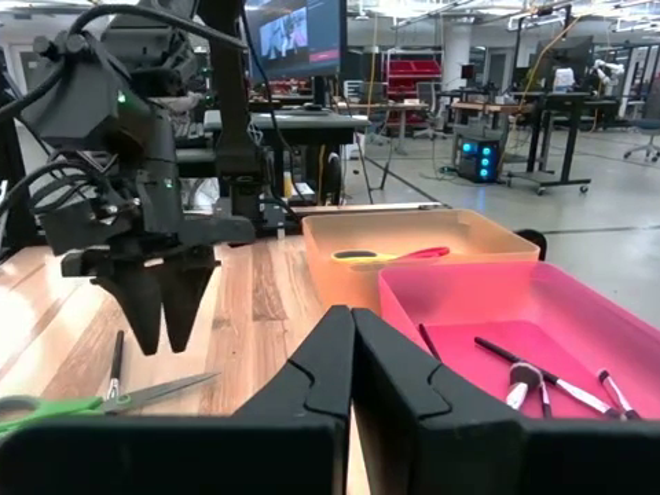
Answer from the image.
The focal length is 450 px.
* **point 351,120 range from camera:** 129.0 cm.
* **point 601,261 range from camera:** 281.5 cm.
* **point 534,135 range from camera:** 462.3 cm.
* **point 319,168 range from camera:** 157.5 cm.
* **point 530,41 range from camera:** 491.9 cm.
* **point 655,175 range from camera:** 522.4 cm.
